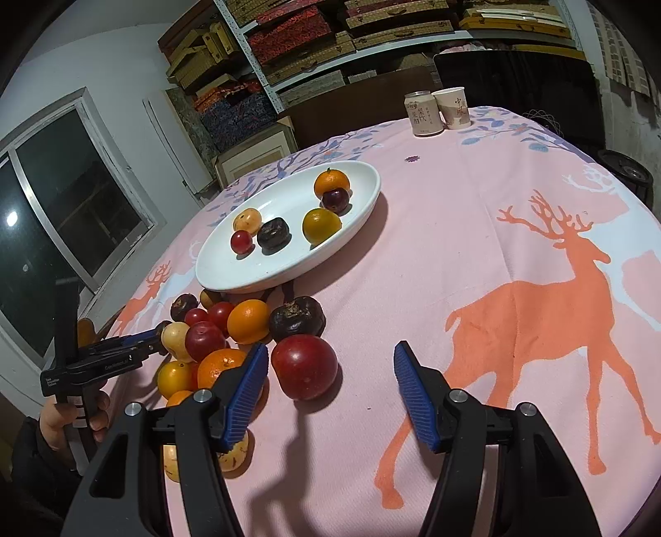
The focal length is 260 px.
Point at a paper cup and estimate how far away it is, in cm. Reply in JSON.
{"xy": [450, 99], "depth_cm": 35.6}
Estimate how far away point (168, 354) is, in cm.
24.5
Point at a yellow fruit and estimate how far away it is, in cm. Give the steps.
Pixel: (322, 224)
Endpoints: (304, 235), (334, 213)
Span in pixels = sqrt((334 - 304)^2 + (235 - 213)^2) = 37 px
Physical span ≈ 3.5 cm
Distance from the camera = focal length * physical span / span in pixels = 260 * 3.5 / 37 = 24.6 cm
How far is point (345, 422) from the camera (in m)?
0.13
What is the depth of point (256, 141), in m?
1.35
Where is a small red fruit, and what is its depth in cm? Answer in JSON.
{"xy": [196, 314], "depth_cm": 23.9}
